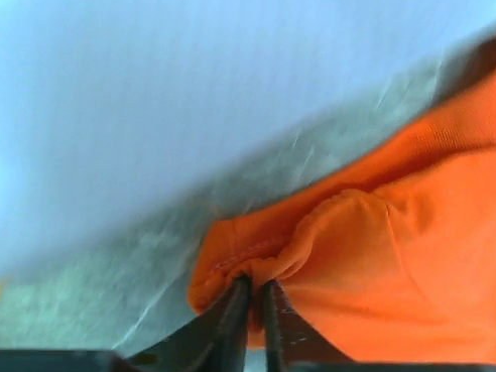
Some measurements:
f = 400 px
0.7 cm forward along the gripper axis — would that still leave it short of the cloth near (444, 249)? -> yes
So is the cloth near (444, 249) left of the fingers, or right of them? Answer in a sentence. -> To reach the cloth near (444, 249), the hand has to go right.
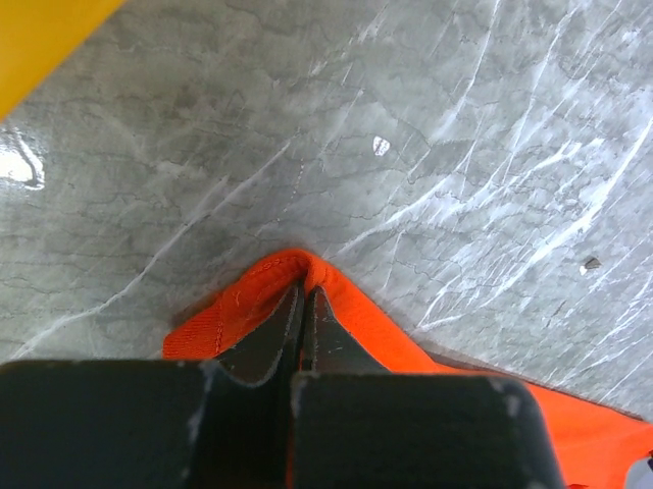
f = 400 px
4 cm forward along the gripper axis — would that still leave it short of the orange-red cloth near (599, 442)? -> no
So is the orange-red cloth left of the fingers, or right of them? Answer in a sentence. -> To reach the orange-red cloth, the hand has to go right.
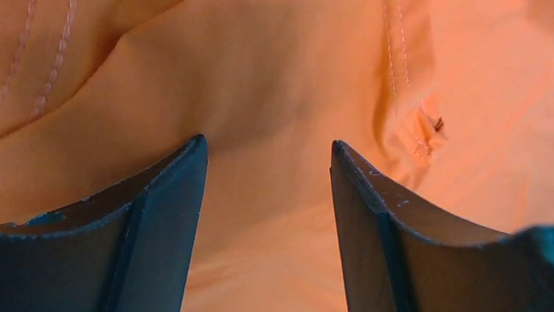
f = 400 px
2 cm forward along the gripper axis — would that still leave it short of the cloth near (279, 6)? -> yes
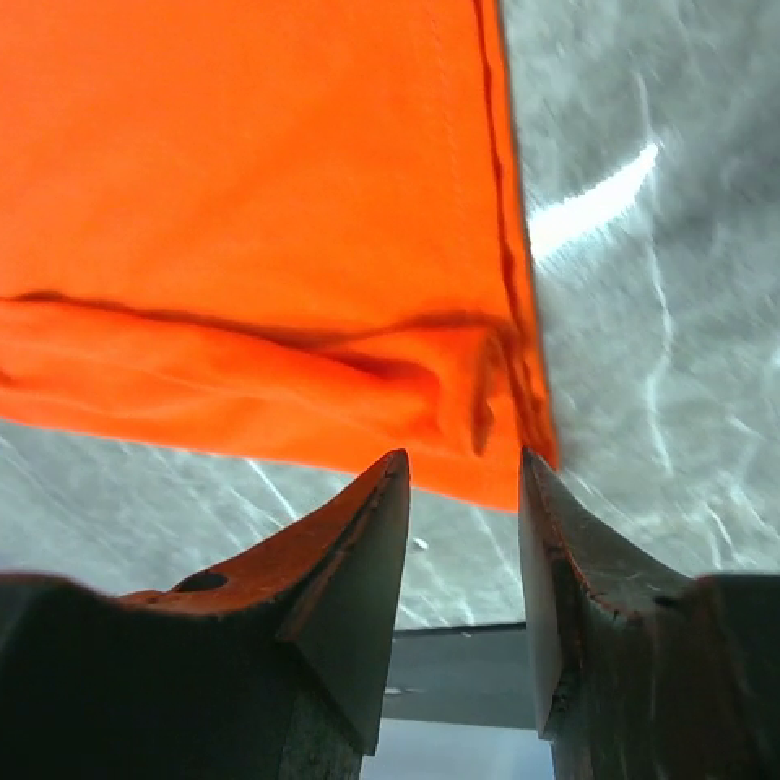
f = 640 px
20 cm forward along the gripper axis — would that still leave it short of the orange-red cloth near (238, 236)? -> no
